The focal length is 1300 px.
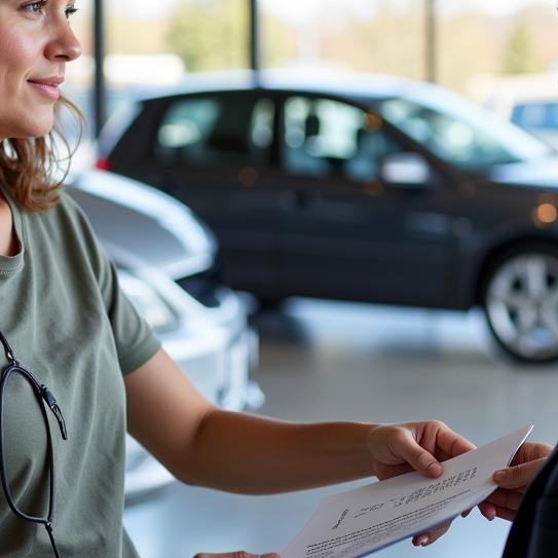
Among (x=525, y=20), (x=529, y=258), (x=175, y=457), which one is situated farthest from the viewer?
(x=525, y=20)

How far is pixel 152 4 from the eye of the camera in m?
12.1

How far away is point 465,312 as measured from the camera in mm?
7441

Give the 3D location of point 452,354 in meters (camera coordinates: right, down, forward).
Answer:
(1.00, 0.43, 7.47)

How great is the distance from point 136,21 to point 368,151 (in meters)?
5.32

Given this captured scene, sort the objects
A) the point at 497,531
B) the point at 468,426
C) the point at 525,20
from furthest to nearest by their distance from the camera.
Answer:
1. the point at 525,20
2. the point at 468,426
3. the point at 497,531

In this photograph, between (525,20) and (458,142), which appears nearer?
(458,142)

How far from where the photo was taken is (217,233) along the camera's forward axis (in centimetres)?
779

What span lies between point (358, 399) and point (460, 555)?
2.06m

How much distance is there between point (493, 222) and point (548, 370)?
862mm

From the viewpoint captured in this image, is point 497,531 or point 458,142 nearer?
point 497,531

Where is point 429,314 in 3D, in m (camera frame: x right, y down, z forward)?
(1.02, 0.24, 8.84)

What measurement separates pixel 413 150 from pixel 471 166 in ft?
1.11

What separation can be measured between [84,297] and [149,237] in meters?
2.73

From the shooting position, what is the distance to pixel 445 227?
23.8 feet

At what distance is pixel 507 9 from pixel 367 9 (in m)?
1.27

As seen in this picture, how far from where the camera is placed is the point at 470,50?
39.0ft

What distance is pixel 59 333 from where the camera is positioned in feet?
5.45

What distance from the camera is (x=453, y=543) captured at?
444 centimetres

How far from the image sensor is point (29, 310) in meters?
1.62

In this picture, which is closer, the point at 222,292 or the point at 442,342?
the point at 222,292

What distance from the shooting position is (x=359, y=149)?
752cm

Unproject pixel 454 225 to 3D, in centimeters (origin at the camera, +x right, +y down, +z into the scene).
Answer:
(98, -30, 723)
